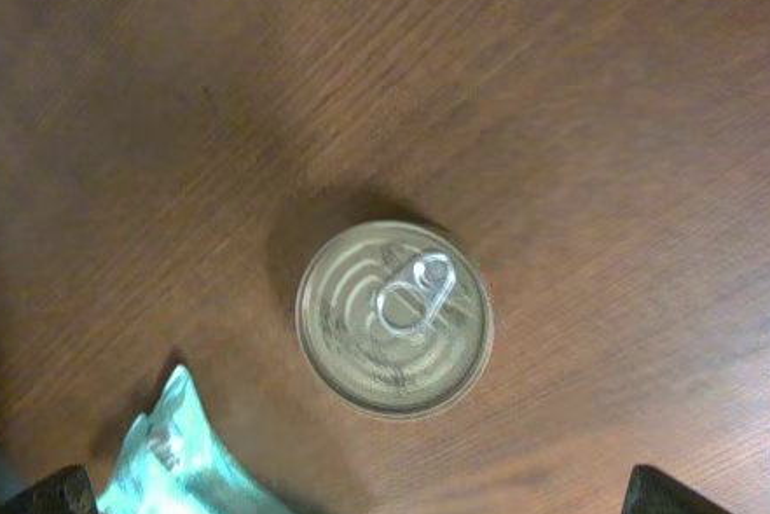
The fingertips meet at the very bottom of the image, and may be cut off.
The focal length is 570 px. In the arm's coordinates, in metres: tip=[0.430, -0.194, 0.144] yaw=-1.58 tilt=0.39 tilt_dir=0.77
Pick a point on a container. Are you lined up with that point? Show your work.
Container: at (393, 308)
Where the gripper would land: (455, 332)
Offset right in the image ≈ -0.024 m
Offset up in the image ≈ 0.007 m
Image right, in the arm's axes = (cos(yaw), sin(yaw)) = (cos(-1.58), sin(-1.58)) = (-0.009, -1.000)
Image up, in the arm's axes = (-sin(yaw), cos(yaw)) = (1.000, -0.009)
Move = offset right × image right + offset up × image up = -0.024 × (-0.009, -1.000) + 0.007 × (1.000, -0.009) = (0.007, 0.024) m
Target = tip + move = (0.430, -0.194) + (0.007, 0.024) = (0.437, -0.170) m
Length of the move = √(0.007² + 0.024²) = 0.025 m
Lined up (within 0.02 m)? 0.025 ≥ 0.02, so no
